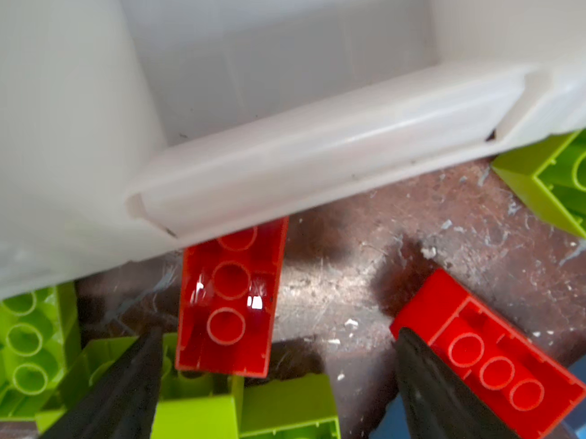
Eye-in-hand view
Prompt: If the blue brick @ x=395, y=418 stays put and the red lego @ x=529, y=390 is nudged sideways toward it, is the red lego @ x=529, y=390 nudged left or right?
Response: left

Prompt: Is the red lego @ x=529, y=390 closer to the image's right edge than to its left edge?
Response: yes

